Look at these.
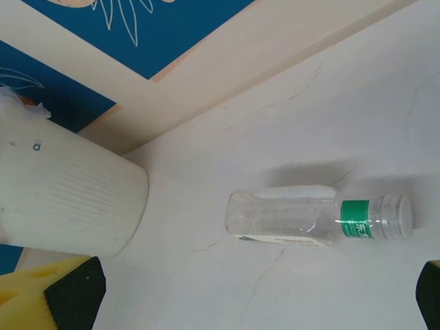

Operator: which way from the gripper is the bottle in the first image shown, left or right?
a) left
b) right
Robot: b
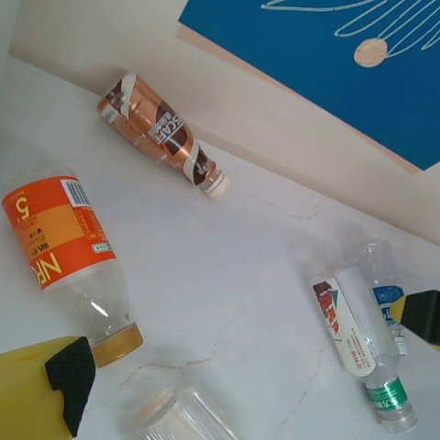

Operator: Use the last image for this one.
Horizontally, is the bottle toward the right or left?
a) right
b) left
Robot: b
